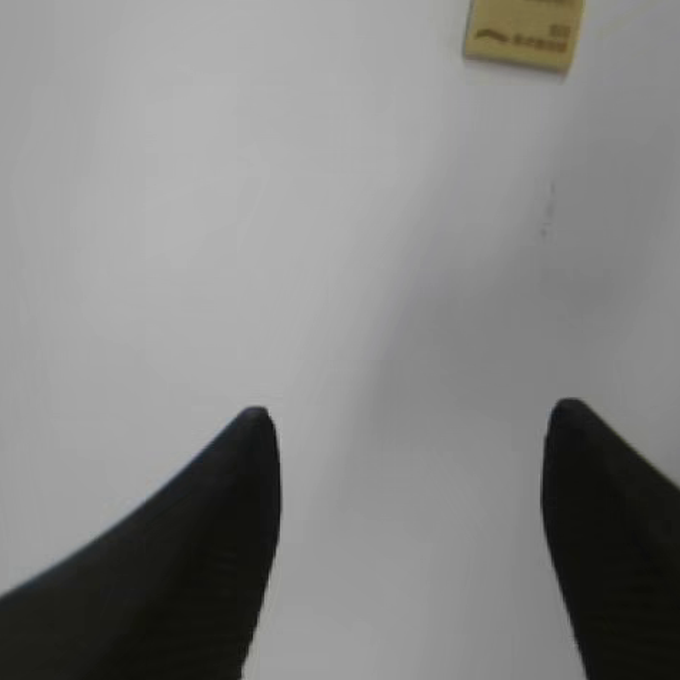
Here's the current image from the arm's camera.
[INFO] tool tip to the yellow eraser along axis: 5 inches
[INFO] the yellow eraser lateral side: right
